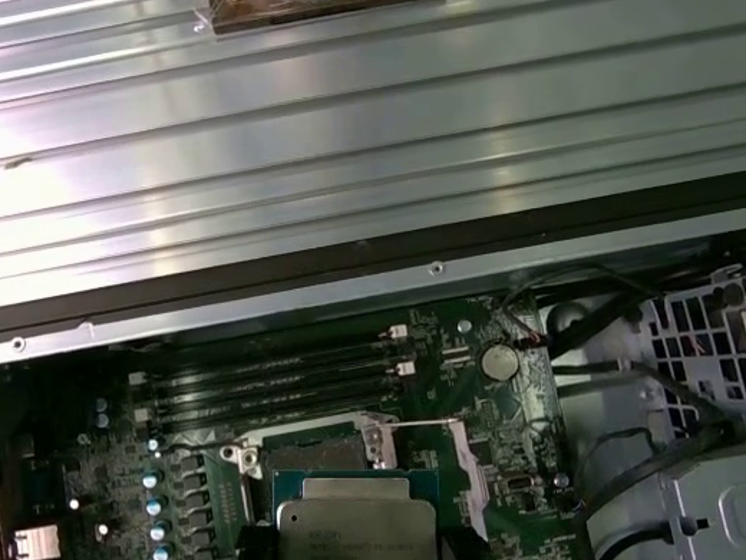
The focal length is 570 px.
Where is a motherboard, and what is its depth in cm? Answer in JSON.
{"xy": [438, 386], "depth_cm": 32.5}
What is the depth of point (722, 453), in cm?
24.2
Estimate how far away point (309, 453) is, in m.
0.320
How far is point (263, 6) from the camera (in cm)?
37.1
